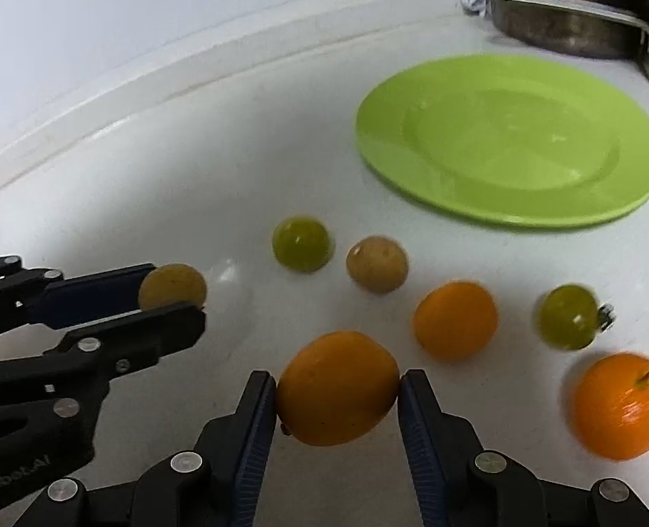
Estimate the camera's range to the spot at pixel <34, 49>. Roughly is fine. roughly 36 centimetres
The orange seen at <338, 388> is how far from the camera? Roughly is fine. roughly 11 centimetres
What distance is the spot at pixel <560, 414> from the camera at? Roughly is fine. roughly 15 centimetres
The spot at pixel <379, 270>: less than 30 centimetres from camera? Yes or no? yes
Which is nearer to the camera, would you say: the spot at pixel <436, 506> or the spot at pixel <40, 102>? the spot at pixel <436, 506>
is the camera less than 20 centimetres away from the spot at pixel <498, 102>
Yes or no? no
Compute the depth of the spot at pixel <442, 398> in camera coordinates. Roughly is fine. roughly 17 centimetres
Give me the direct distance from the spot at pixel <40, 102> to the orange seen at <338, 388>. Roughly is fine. roughly 51 centimetres
